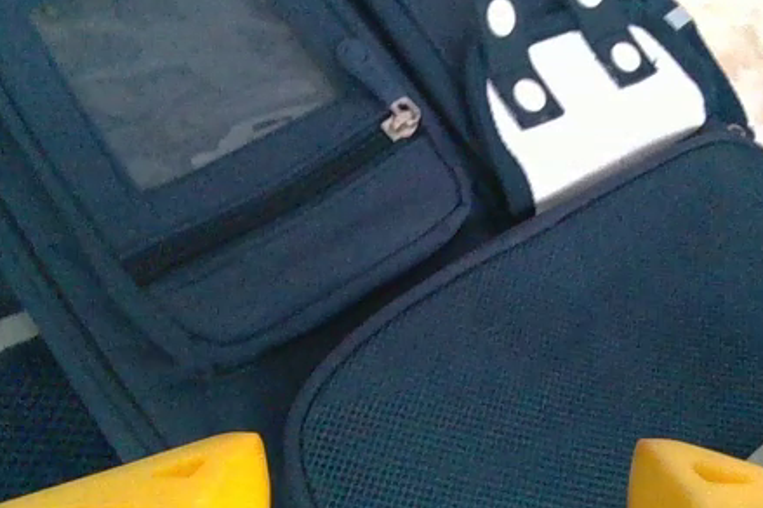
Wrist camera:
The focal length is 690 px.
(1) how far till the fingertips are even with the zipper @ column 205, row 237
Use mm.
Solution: 112
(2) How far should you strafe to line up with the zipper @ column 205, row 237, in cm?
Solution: 7.3 to the left
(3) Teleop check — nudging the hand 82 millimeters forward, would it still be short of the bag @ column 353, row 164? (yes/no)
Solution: Yes
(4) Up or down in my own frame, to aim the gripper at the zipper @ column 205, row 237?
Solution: down
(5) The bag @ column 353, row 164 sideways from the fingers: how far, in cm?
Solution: 3.2 to the left
